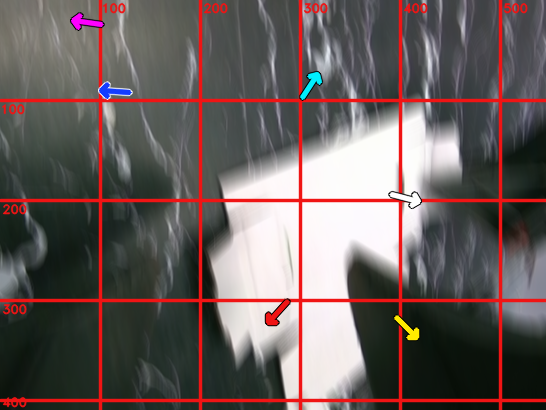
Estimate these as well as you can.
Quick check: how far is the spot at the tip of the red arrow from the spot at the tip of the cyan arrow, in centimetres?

~15.7 cm

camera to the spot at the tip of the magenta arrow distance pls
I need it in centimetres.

~13.2 cm

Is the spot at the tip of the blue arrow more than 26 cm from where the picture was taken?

No

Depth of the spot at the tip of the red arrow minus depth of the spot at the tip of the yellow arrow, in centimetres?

~15.2 cm

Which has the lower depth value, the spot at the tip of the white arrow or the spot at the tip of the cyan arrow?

The spot at the tip of the cyan arrow

